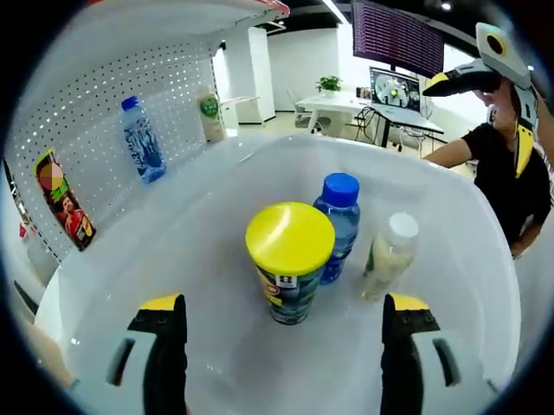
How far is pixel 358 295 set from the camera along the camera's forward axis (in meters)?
0.282

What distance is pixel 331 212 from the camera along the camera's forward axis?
0.624 ft

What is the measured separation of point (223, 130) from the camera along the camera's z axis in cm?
47.3

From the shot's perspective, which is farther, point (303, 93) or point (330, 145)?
point (303, 93)

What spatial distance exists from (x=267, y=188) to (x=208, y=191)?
2.93 inches

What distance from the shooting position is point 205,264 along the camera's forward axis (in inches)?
5.90

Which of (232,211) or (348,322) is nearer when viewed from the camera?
(232,211)

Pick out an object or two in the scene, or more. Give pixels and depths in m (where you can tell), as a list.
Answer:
- shopping basket (450, 225)
- small milky bottle (388, 256): 0.187 m
- chip can (290, 259): 0.123 m
- water bottle (338, 225)

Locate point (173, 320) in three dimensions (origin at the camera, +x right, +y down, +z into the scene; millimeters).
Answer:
(-52, 52, 63)

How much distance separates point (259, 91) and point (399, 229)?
429.5cm

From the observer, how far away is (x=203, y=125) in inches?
17.20

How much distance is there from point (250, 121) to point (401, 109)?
376.4 cm

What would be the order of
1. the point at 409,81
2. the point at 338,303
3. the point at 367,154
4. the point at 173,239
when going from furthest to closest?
the point at 409,81
the point at 338,303
the point at 367,154
the point at 173,239

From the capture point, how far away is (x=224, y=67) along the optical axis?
3199 millimetres

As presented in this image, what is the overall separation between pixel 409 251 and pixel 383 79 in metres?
0.978

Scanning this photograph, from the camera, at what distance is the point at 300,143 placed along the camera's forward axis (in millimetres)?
241

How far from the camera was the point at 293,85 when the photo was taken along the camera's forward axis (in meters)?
3.873

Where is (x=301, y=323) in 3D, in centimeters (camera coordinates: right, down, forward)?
(3.0, 18.6, 25.7)
